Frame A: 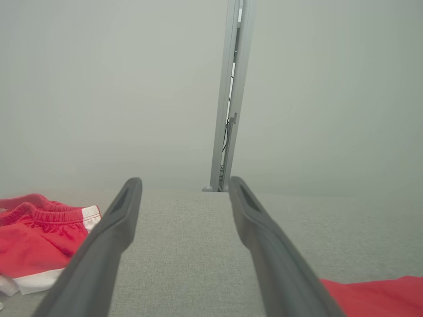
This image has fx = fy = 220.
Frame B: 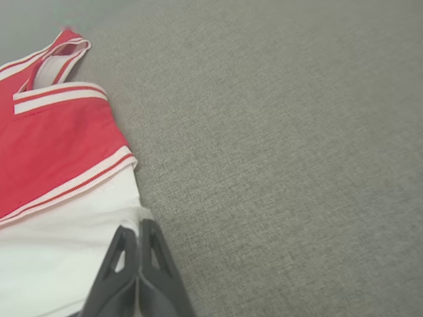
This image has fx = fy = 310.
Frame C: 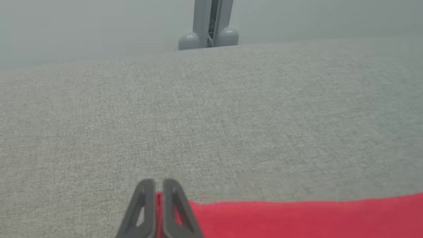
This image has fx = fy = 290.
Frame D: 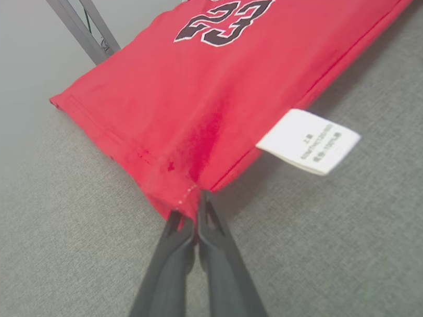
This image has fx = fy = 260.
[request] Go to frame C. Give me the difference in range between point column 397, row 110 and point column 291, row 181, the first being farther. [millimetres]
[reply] About 61 mm
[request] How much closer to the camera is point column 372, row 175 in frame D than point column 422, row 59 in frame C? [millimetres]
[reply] 151 mm
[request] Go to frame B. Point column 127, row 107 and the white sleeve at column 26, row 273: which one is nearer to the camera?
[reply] The white sleeve at column 26, row 273
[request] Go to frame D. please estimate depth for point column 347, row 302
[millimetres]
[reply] About 121 mm
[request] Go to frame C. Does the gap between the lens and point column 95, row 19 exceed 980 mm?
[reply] No
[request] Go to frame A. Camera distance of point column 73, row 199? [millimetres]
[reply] About 395 mm
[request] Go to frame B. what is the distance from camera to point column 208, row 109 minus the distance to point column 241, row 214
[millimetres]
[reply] About 42 mm
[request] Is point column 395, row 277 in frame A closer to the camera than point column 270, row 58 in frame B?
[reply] No
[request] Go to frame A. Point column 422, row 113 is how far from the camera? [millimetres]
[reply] About 740 mm
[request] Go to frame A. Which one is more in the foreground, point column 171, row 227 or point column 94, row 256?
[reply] Point column 94, row 256
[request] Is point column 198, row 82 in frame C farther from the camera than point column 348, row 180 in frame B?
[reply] Yes
